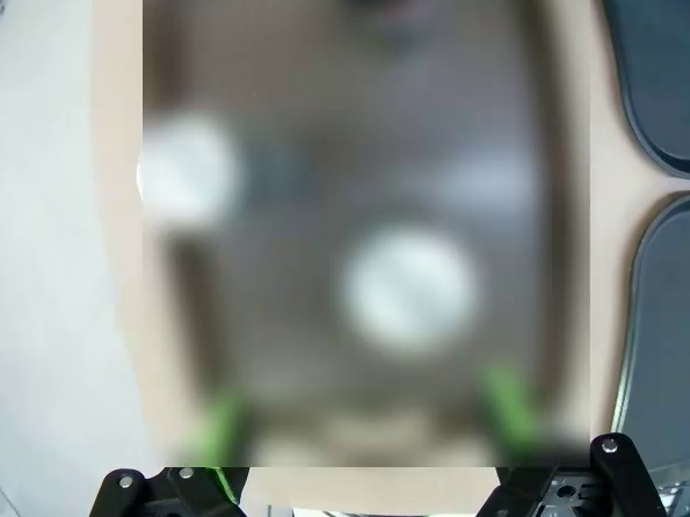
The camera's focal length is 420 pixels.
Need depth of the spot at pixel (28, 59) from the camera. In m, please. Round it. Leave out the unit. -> 0.31
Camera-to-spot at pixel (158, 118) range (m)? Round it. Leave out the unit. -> 0.29
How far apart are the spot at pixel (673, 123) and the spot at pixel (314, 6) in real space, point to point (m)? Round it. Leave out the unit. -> 0.27
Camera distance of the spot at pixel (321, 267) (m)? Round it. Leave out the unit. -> 0.29
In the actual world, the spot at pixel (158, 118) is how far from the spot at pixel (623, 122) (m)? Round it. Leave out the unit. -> 0.34
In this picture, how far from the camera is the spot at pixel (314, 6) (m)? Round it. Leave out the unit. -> 0.26
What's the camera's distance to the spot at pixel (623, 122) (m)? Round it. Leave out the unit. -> 0.23
